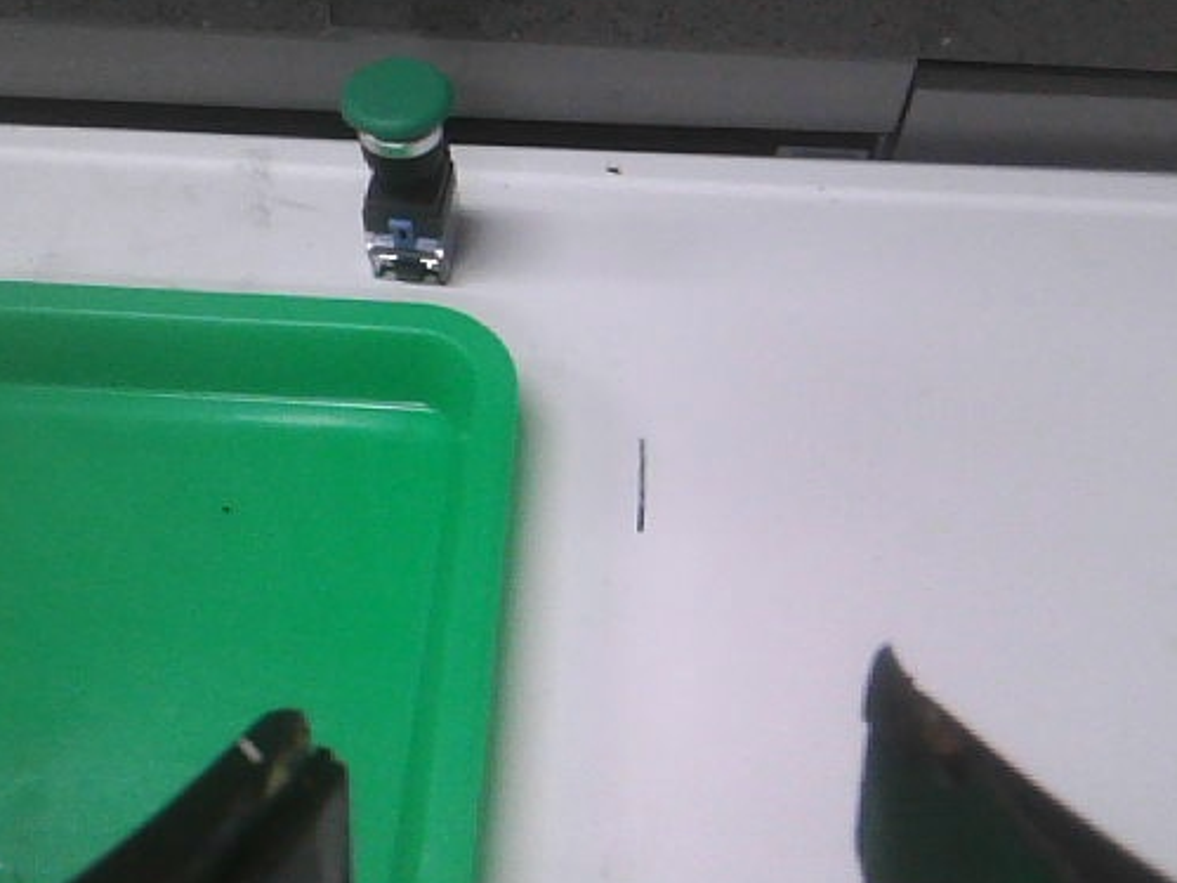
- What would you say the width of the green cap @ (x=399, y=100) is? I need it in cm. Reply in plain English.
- Side to side, the width of the green cap @ (x=399, y=100) is about 3.6 cm.
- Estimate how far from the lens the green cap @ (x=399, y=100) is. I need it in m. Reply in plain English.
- From the lens, the green cap @ (x=399, y=100) is about 0.387 m away.
